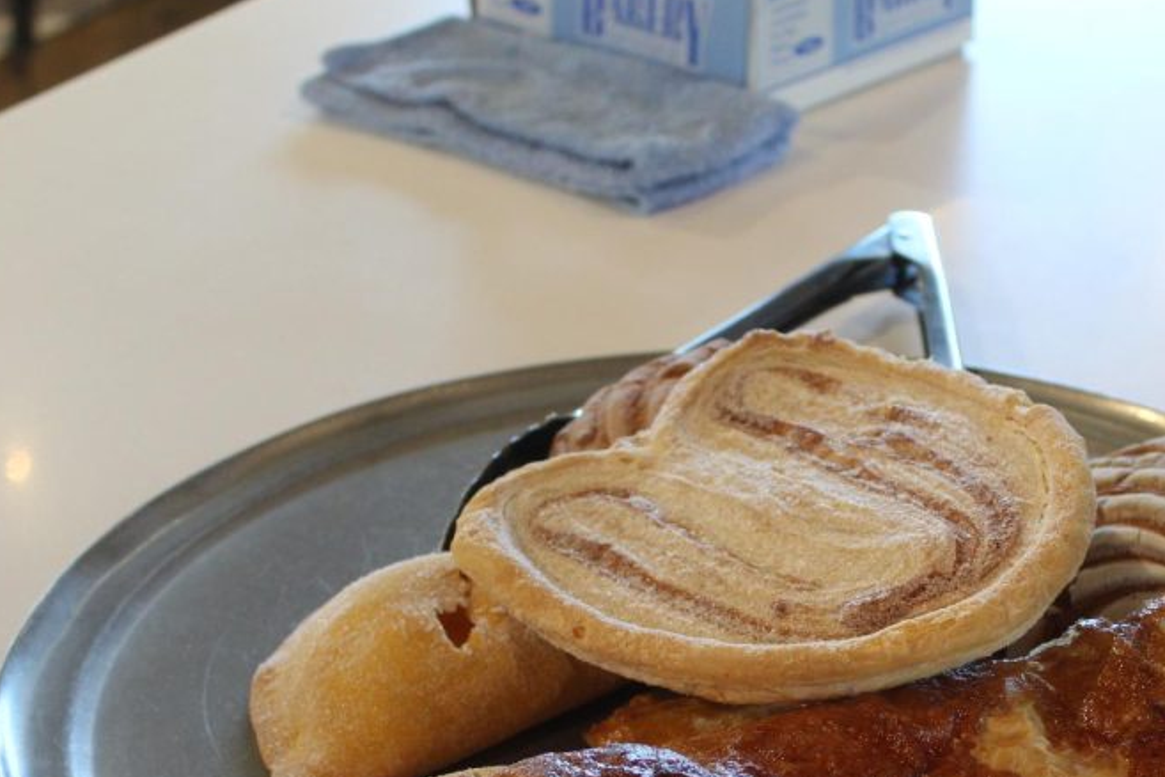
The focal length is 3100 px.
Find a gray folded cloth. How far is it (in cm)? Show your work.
Location: (555, 110)
Endpoints: (316, 77), (784, 148)
Span in the image = √((784 − 316)² + (148 − 77)²) = 473 px
Real span ≈ 15.6 cm
Distance from the camera = focal length × real span ÷ span in the image = 3100 × 15.6 ÷ 473 = 102.2 cm
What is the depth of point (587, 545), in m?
0.685
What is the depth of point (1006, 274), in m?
0.947
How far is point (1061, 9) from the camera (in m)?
1.187
